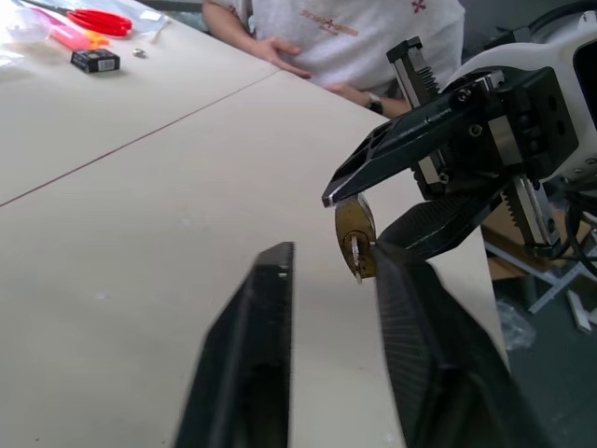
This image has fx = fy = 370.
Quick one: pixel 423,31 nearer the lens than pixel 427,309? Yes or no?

No.

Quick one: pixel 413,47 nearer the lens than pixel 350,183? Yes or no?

No.

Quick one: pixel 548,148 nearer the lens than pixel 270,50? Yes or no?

Yes.

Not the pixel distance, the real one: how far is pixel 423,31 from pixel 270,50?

12.4 in.

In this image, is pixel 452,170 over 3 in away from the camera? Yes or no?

Yes.

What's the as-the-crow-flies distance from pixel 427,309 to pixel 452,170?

4.3 in.

